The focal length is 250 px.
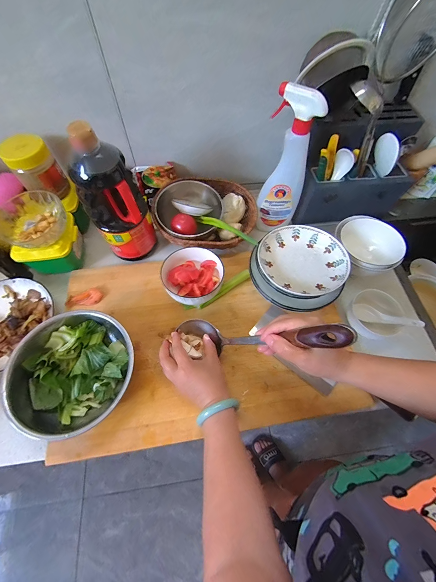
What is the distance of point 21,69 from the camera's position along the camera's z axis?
0.441m

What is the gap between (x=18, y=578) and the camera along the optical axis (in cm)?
89.0

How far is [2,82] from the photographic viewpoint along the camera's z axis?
0.452 m

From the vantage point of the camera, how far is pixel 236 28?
410 millimetres

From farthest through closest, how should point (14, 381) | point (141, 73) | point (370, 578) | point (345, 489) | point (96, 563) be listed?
point (96, 563) → point (141, 73) → point (14, 381) → point (345, 489) → point (370, 578)

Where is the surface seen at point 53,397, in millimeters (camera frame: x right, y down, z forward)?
(-281, 181, 423)

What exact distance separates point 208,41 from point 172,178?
0.838 ft

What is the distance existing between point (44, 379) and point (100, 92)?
53.1 cm

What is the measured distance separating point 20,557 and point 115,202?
135.9cm

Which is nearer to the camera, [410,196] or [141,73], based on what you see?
[141,73]

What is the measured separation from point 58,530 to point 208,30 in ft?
5.147

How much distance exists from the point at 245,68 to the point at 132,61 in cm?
20.5

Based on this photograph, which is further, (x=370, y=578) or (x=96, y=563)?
(x=96, y=563)

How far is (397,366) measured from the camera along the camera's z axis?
12.11 inches

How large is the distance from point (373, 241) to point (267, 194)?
28.1cm

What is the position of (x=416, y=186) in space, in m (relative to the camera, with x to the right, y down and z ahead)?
(0.577, -0.302, 0.720)

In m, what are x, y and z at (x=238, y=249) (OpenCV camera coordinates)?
(0.052, -0.102, 0.613)

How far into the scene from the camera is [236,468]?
319 mm

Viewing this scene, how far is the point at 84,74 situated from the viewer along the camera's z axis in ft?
1.477

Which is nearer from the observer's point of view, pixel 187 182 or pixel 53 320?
pixel 53 320

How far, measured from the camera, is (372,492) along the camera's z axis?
214 millimetres

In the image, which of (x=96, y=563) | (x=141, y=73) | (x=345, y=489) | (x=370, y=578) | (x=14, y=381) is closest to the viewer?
(x=370, y=578)

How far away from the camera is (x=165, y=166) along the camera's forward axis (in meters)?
0.590
